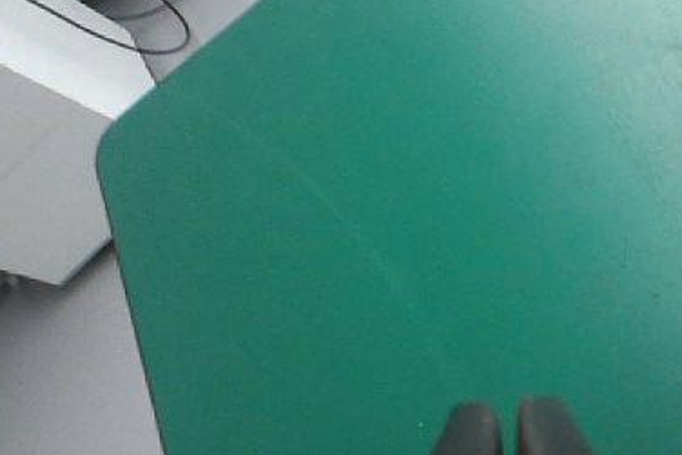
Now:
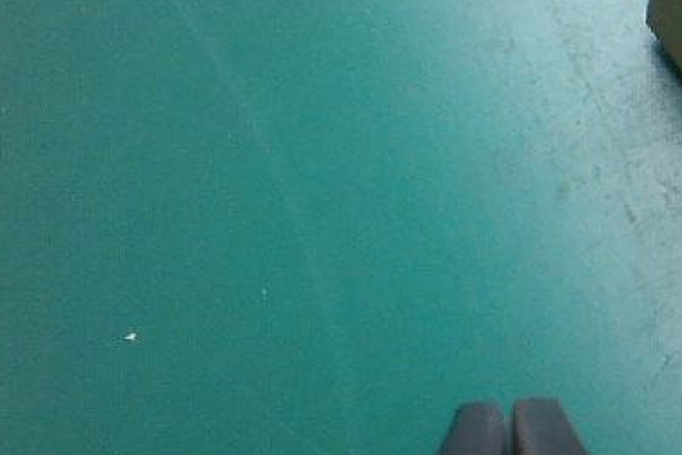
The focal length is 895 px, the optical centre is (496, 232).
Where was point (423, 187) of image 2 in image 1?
[536, 311]
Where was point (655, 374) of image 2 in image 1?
out of view
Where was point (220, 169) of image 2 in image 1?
[370, 326]
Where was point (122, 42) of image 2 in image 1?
[281, 236]
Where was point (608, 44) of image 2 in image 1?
[672, 157]
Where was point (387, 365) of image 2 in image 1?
out of view
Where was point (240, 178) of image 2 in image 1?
[387, 331]
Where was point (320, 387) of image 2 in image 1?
out of view
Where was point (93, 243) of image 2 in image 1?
[282, 407]
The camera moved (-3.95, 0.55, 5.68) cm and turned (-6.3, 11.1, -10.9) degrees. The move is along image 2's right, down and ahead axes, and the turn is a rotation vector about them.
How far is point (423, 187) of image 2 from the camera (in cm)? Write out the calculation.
Same point in image 1: (536, 311)
Lens distortion: small
With the camera's turn undone = (536, 311) rotated by (6.3, -11.1, 10.9) degrees = (356, 203)
Shift in x = 356 - 423 = -67 px
Pixels from centre = 356 - 496 = -140 px
Depth = (focal length · move right - pixels from centre · move ahead) / shift = (895 · (-3.95) - (-140) · 5.68) / (-67) = (-3535.25 - (-795.2)) / (-67) = -2740.05 / (-67) = 40.9 cm
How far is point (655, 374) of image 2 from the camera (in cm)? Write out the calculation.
Same point in image 1: out of view, so can't triangulate
Depth ≈ 37.3 cm
